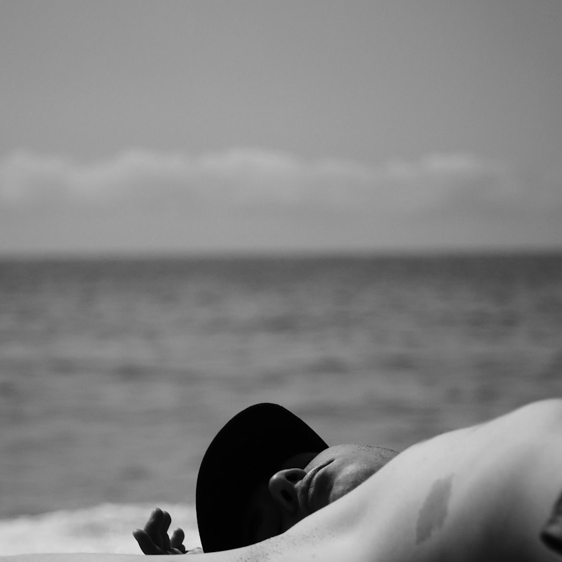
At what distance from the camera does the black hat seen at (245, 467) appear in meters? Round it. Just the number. 1.6
